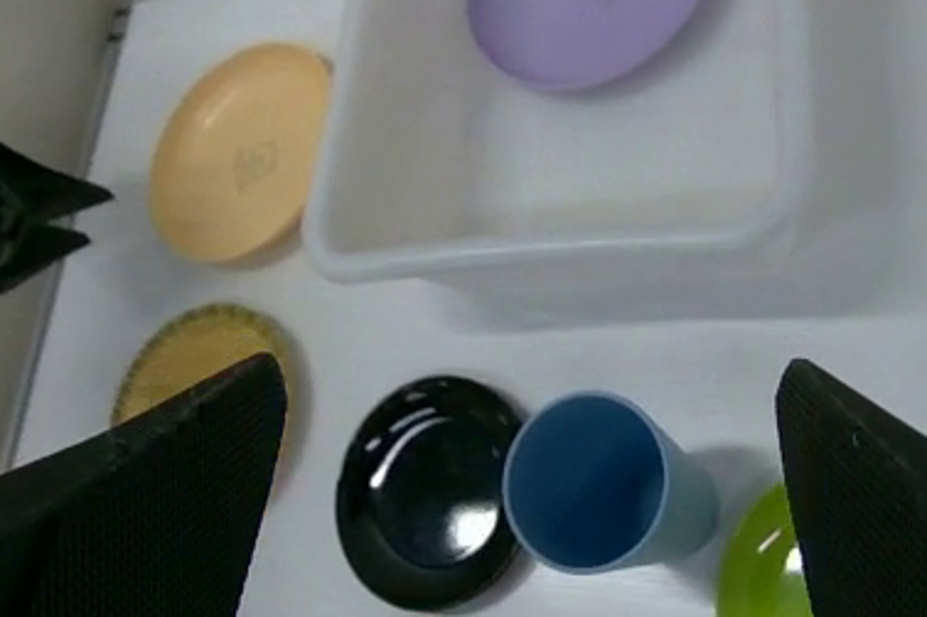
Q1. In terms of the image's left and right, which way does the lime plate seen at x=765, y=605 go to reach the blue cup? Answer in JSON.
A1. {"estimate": "left"}

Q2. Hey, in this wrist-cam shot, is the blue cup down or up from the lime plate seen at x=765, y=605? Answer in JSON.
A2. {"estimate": "up"}

